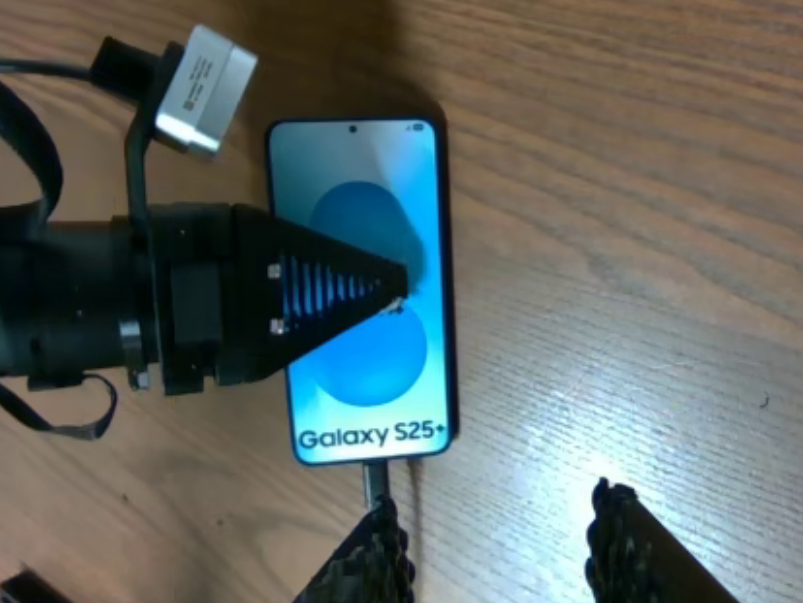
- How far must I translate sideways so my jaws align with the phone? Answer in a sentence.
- The left-right offset of the phone with respect to the end effector is 2.1 inches to the left.
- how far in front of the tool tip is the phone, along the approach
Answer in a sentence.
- For the fingertips to be even with the phone, the arm must advance 8.0 inches.
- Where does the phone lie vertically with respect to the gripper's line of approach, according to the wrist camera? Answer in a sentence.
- Viewed through the wrist-mounted camera, the phone is displaced vertically from the gripper's boresight by 0.7 inches up.
